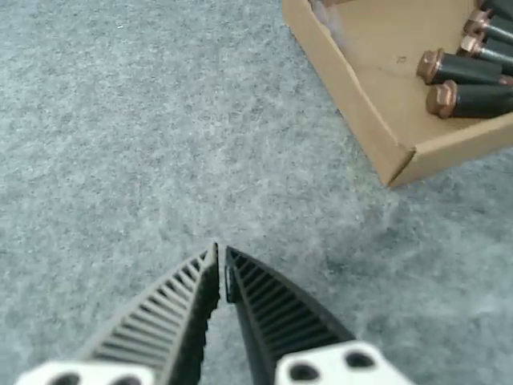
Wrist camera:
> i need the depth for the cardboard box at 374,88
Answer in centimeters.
24.6
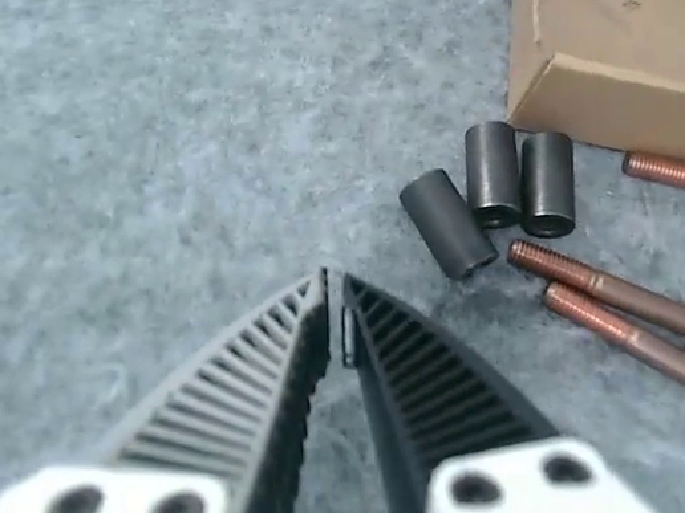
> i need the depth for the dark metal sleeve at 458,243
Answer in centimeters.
17.6
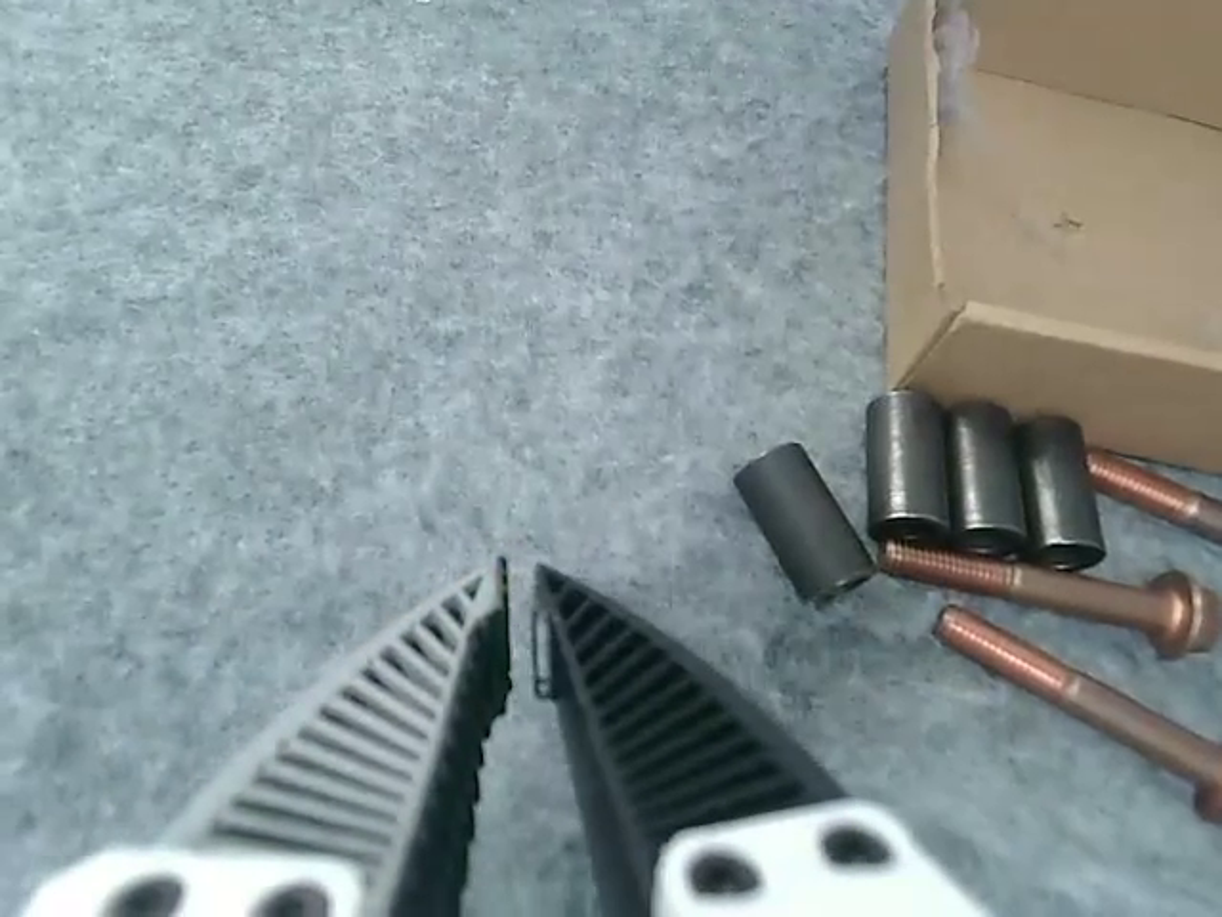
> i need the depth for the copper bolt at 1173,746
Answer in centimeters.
17.3
